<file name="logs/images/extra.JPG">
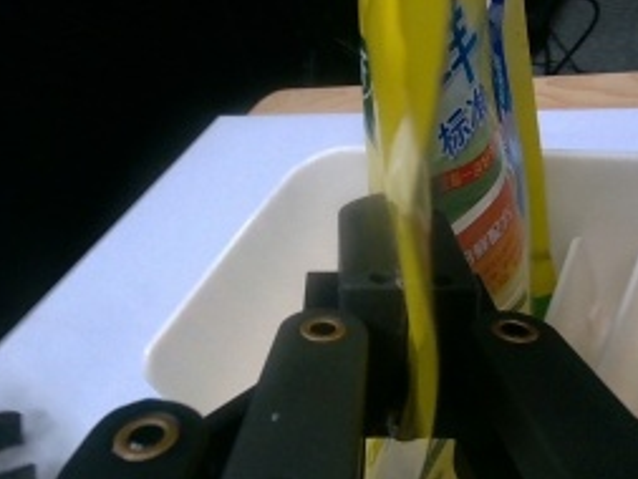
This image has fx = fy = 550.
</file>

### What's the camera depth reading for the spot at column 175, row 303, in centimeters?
38.3 centimeters

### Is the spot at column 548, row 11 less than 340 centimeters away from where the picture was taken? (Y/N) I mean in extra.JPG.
Y

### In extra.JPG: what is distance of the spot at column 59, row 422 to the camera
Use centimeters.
35.2 centimeters

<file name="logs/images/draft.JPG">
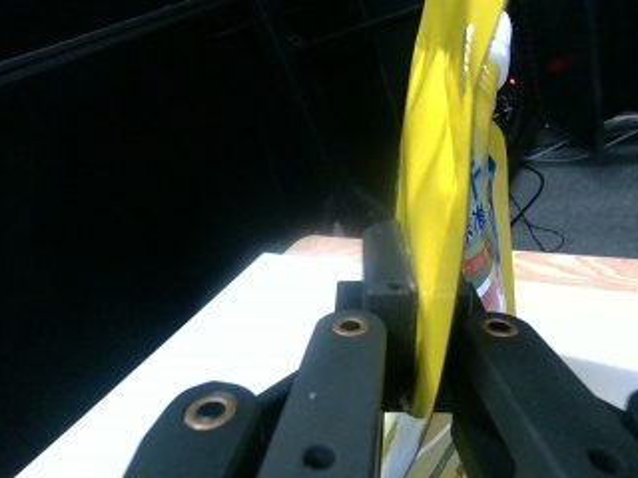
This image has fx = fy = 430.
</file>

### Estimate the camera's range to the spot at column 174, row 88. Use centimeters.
115.3 centimeters

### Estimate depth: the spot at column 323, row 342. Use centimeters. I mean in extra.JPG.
7.1 centimeters

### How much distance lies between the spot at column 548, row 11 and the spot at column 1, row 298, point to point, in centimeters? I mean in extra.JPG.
154.1 centimeters

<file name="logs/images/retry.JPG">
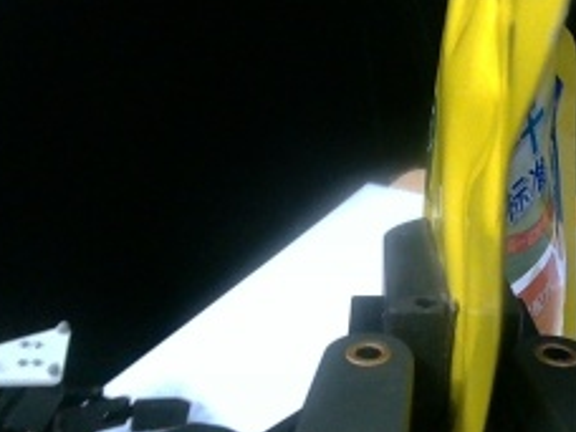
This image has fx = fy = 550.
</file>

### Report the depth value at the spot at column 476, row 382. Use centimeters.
7.0 centimeters

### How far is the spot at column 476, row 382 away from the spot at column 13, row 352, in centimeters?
34.1 centimeters

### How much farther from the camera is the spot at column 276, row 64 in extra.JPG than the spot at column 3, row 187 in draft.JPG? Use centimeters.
52.9 centimeters

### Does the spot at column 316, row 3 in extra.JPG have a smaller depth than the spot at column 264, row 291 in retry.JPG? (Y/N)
N

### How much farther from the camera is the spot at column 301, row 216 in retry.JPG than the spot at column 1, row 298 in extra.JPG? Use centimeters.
36.9 centimeters

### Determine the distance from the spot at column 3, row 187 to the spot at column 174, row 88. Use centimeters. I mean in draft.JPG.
45.3 centimeters

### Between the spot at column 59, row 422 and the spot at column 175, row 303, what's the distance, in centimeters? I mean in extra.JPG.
10.1 centimeters

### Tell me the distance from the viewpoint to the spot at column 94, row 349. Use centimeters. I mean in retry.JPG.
113.5 centimeters

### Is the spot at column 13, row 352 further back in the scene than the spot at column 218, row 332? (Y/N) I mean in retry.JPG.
N

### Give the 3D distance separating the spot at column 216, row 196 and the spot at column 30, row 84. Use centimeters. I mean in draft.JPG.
48.4 centimeters

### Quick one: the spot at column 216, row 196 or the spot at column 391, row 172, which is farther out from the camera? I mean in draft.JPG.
The spot at column 391, row 172

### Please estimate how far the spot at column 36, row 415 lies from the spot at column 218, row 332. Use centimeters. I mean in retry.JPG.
20.3 centimeters

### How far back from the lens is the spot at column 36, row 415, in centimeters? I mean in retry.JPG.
34.2 centimeters

